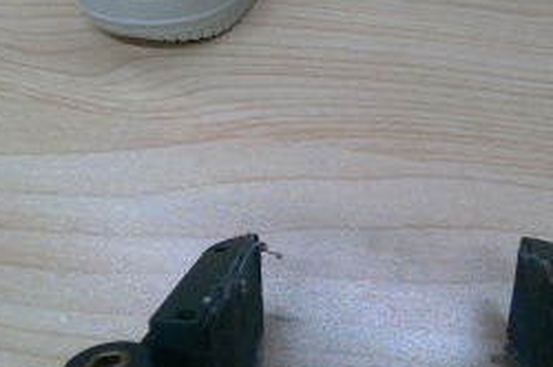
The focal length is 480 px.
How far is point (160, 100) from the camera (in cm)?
14.3
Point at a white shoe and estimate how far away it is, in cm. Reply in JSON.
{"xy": [164, 16], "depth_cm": 14.8}
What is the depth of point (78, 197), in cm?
12.5
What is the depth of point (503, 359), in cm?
10.6
